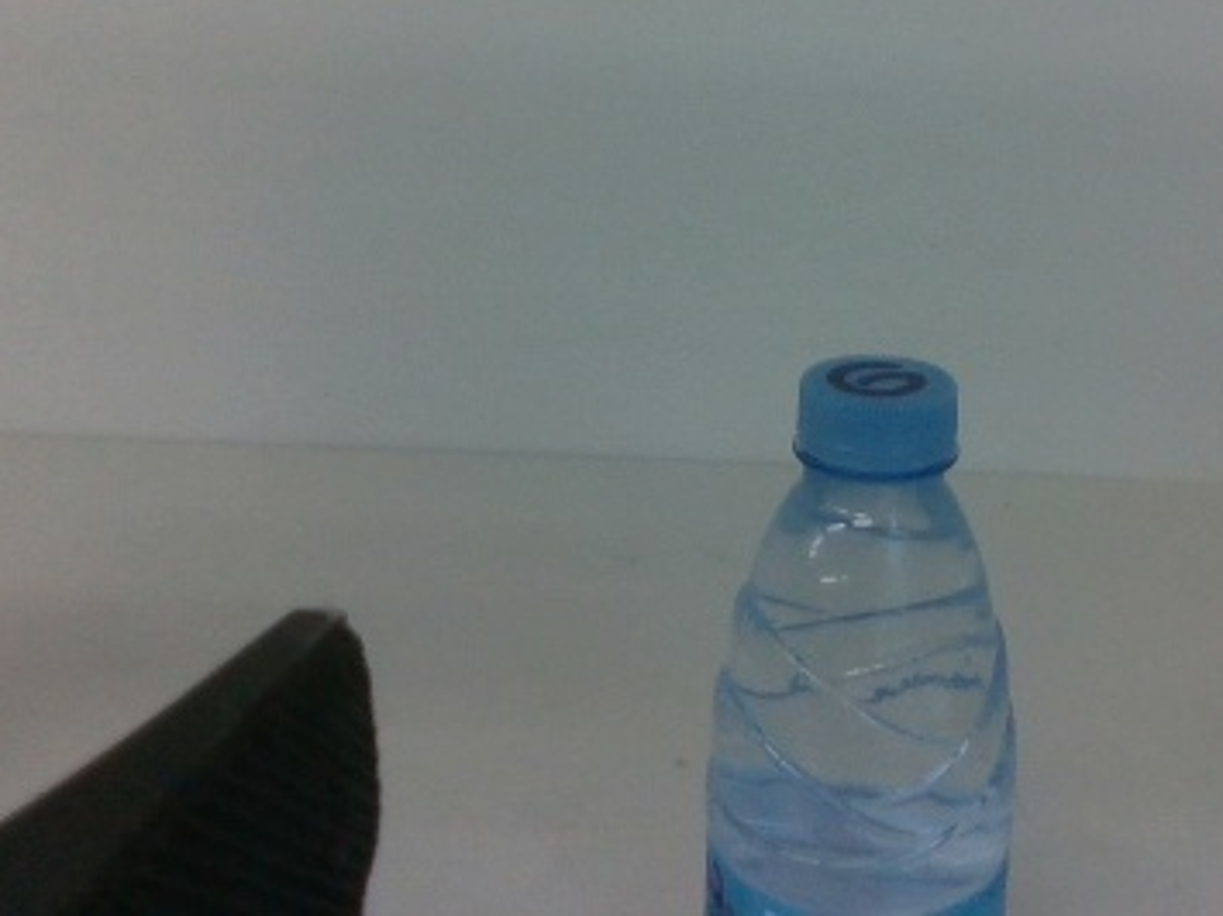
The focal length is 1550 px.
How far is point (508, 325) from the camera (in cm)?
64.4
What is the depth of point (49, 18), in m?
0.609
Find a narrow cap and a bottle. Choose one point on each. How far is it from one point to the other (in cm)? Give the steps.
Narrow cap: pixel (876, 401), depth ≈ 29.8 cm
Bottle: pixel (859, 779), depth ≈ 29.7 cm
Offset in the image plane ≈ 7.2 cm
Depth offset = 29.8 - 29.7 = 0.1 cm
Total distance = √(offset in the image plane² + depth offset²) = √(7.2² + 0.1²) = 7.2 cm
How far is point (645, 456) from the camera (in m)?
0.661
